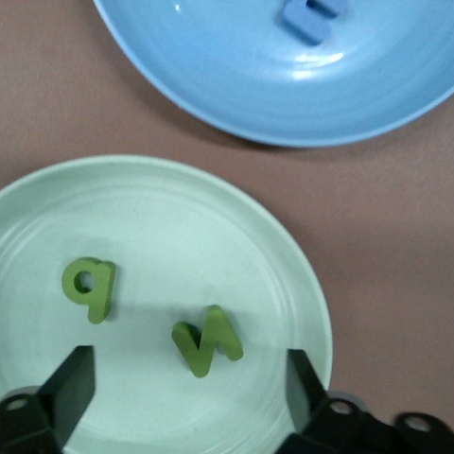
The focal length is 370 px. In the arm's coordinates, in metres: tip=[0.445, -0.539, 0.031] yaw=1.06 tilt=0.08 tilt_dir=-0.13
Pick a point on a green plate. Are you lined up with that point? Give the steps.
Green plate: at (190, 243)
Where the gripper would land: (192, 344)
Offset right in the picture: about 0.001 m
Offset up in the picture: about 0.052 m
Picture right, in the arm's axes = (cos(yaw), sin(yaw)) = (cos(1.06), sin(1.06)) = (0.489, 0.872)
Picture up, in the arm's axes = (-sin(yaw), cos(yaw)) = (-0.872, 0.489)
Move = offset right * picture right + offset up * picture up = 0.001 * (0.489, 0.872) + 0.052 * (-0.872, 0.489) = (-0.045, 0.026) m
New position = tip + move = (0.445, -0.539) + (-0.045, 0.026) = (0.400, -0.513) m
Distance to move = sqrt((-0.045)^2 + 0.026^2) = 0.052 m
Lined up (within 0.02 m)? 0.052 >= 0.02, so no
